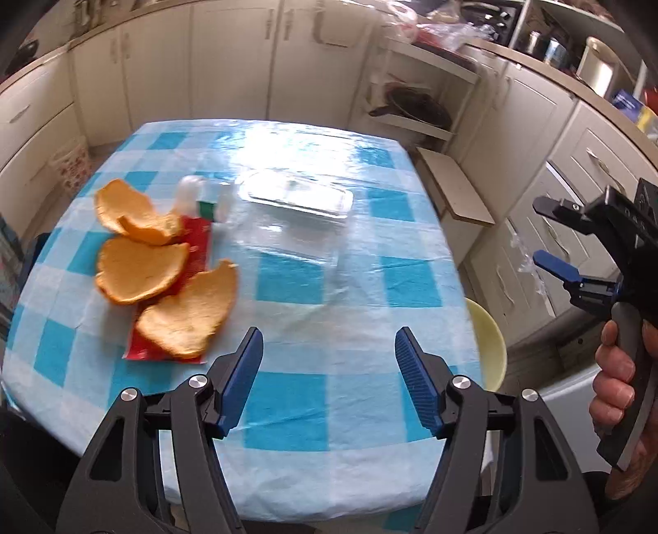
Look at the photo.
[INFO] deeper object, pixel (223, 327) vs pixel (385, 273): pixel (385, 273)
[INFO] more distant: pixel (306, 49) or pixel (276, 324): pixel (306, 49)
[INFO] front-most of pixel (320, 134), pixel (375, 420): pixel (375, 420)
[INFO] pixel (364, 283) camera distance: 8.7 inches
